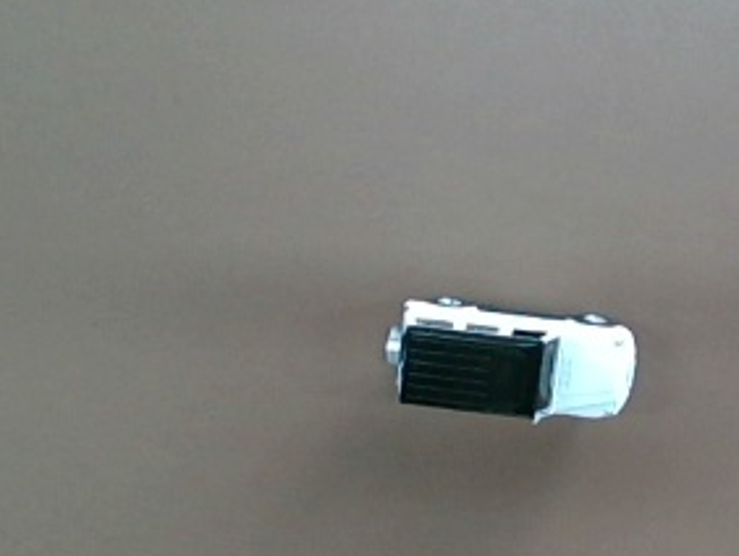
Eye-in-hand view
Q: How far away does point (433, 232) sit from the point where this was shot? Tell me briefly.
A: The camera is separated from point (433, 232) by 21.9 inches.
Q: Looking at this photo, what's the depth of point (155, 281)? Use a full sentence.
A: As far as I can tell, point (155, 281) is 23.1 inches from the camera.
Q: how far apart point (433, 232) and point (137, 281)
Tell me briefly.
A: The distance separating point (433, 232) and point (137, 281) is roughly 6.6 inches.
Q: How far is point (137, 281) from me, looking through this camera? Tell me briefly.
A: Point (137, 281) sits 23.2 inches from the camera.
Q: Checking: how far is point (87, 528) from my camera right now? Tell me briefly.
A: The distance from the camera to point (87, 528) is 24.5 inches.
